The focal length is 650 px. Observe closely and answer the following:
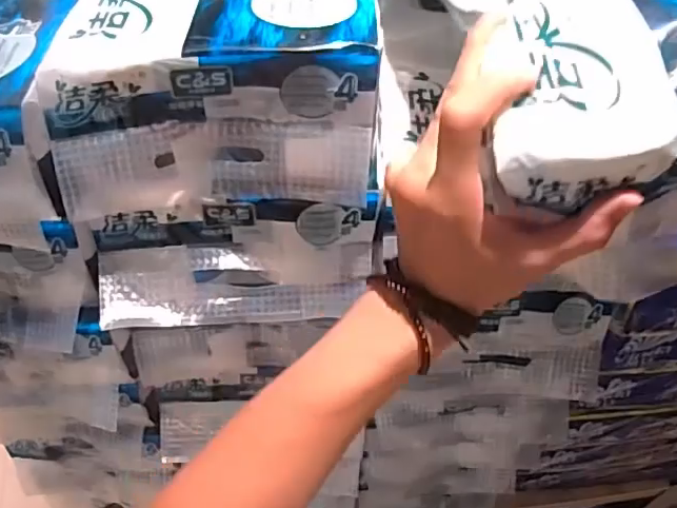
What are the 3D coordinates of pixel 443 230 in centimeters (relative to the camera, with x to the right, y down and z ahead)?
(5.1, -1.2, 31.8)

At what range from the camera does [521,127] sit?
0.930ft

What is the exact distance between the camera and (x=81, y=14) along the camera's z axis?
0.385 m

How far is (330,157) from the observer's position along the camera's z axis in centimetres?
40.2

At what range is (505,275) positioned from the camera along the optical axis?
32.5cm

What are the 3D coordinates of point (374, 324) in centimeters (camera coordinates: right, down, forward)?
(2.0, 4.0, 36.7)

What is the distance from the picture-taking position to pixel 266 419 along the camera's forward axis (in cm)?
37.3

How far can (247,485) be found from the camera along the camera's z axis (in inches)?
14.04

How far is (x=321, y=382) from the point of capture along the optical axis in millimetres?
369

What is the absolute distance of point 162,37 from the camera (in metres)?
0.362

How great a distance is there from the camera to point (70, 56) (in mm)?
354
